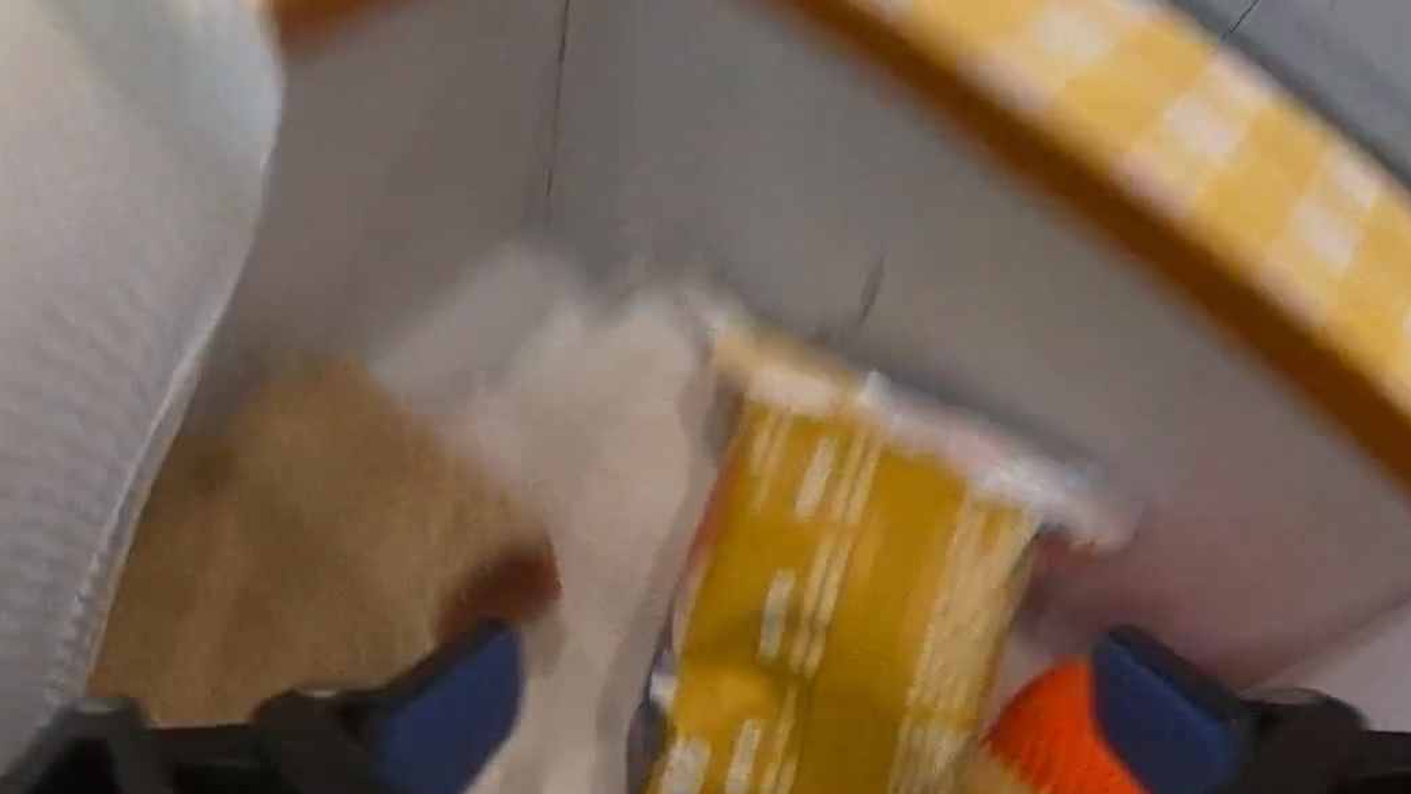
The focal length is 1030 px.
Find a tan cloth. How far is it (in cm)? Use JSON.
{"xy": [308, 544], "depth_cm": 15.3}
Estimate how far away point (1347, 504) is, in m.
0.144
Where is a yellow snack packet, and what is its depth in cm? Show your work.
Location: (852, 586)
Opposite edges: (671, 626), (985, 706)
Size in the image = sqrt((985 - 671)^2 + (706 - 626)^2) = 324 px
Real size ≈ 5.3 cm
Distance from the camera = focal length * real size / size in the image = 1030 * 5.3 / 324 = 16.8 cm
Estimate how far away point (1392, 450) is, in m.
0.134
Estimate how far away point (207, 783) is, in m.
0.073
